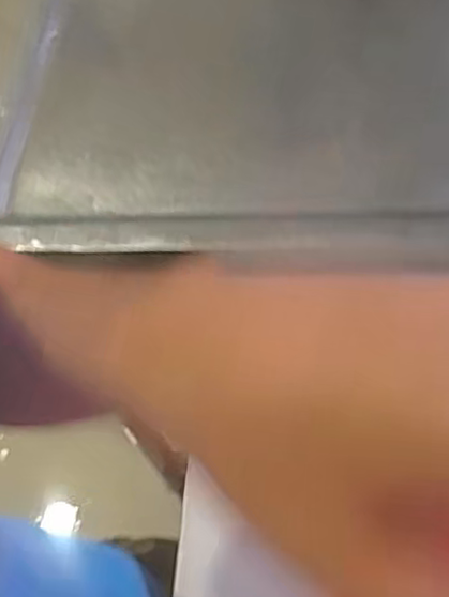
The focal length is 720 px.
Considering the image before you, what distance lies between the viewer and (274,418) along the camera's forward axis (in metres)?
0.162

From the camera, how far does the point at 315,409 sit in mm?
156

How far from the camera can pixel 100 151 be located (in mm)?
649

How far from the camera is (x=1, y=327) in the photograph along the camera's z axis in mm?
267

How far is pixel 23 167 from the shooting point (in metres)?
0.665

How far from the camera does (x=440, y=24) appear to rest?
3.162ft

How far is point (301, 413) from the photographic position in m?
0.158

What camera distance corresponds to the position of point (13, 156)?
66.8cm
